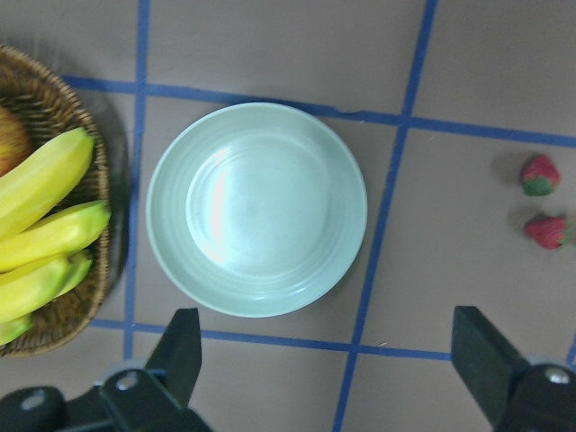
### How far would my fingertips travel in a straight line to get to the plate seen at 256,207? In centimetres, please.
24.3 cm

